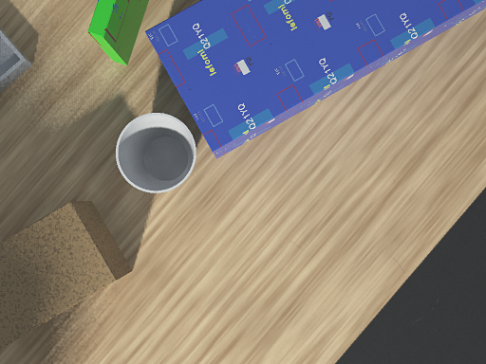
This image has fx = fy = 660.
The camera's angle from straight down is 2°.
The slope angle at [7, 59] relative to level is 0°.
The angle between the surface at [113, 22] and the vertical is 1°.
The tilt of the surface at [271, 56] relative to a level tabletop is 0°.
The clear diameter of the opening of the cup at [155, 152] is 53 millimeters.
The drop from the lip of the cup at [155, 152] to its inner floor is 58 millimeters.
